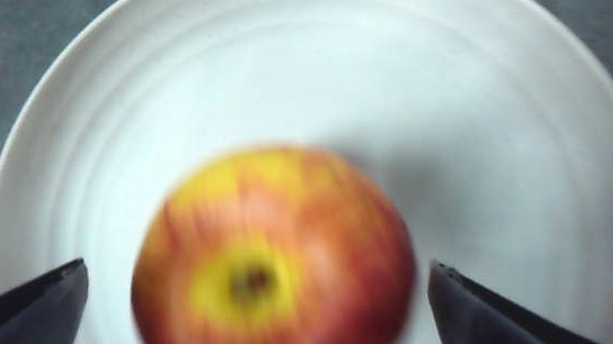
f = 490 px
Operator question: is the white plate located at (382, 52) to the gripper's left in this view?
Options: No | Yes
No
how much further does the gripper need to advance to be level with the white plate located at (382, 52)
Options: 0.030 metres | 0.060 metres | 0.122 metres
0.060 metres
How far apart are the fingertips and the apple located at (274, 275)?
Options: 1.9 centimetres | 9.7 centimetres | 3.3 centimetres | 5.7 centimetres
3.3 centimetres
